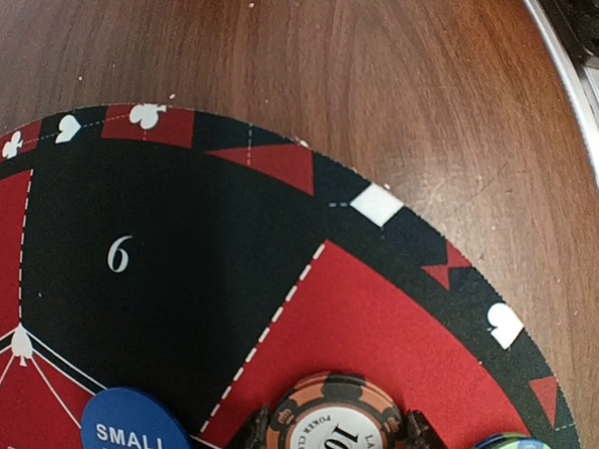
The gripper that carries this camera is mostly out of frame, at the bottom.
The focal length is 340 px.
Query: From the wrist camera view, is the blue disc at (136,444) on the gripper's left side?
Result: Yes
